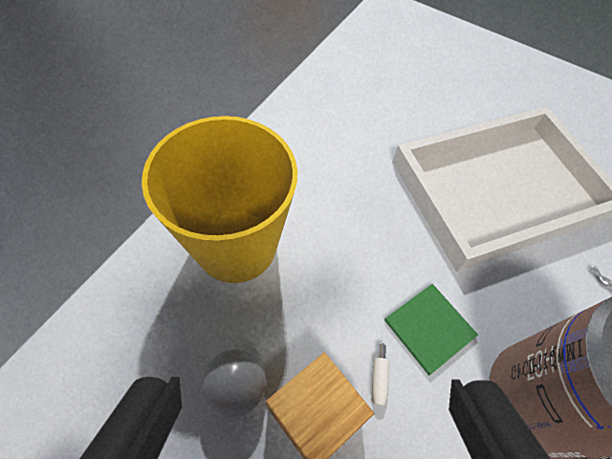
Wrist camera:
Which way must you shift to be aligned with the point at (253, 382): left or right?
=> left
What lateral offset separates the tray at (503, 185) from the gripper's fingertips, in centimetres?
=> 16.7 centimetres right
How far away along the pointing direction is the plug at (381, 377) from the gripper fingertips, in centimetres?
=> approximately 13.6 centimetres
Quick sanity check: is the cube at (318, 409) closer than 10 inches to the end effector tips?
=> yes
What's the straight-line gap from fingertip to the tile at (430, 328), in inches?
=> approximately 7.8 inches
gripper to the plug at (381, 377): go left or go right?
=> right
